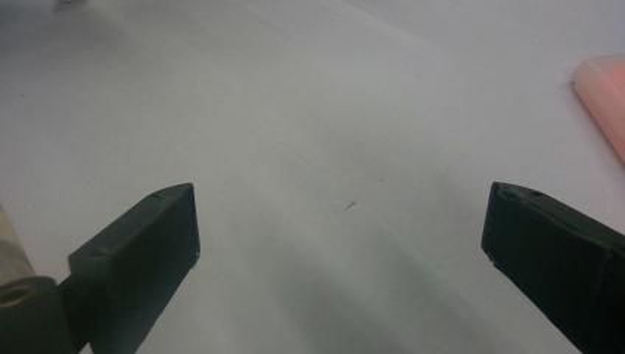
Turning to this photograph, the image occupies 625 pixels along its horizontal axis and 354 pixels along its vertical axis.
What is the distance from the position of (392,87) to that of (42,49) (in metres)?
0.245

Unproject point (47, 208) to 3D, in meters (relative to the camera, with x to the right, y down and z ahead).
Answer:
(-0.134, 0.017, 0.162)

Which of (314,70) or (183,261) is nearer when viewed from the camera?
(183,261)

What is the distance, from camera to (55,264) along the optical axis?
0.147 metres

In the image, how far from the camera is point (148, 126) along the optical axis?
17.9 cm

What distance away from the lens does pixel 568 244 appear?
6.1 cm

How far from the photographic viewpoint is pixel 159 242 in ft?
0.239

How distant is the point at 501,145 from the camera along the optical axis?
145 millimetres

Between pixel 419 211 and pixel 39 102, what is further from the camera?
pixel 39 102

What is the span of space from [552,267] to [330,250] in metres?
0.081

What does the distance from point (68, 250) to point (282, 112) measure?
12.2 centimetres

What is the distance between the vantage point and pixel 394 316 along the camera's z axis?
0.119 metres

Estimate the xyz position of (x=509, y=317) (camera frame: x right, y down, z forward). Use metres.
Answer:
(0.071, 0.051, 0.114)

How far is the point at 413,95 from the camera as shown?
16.5cm

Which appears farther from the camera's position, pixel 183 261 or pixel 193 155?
pixel 193 155

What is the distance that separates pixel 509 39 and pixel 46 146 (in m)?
0.267

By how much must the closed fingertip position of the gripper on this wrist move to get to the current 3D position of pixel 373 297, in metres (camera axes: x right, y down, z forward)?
(0.015, 0.040, 0.011)

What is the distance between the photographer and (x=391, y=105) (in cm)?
16.4

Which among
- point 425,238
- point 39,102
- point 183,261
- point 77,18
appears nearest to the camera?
point 183,261

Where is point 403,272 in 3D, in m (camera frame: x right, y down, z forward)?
(0.036, 0.038, 0.126)

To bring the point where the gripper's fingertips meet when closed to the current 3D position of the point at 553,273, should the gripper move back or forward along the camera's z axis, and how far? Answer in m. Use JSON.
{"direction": "back", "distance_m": 0.048}

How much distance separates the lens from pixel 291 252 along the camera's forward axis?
13.5 centimetres

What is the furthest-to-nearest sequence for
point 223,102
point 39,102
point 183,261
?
point 39,102
point 223,102
point 183,261

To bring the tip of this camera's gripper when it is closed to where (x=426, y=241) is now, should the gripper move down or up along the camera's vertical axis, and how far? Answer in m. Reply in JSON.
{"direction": "down", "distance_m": 0.020}

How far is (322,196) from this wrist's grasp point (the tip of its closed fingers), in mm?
33

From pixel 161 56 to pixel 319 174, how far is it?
13.8cm

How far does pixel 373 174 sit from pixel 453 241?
4.3 centimetres
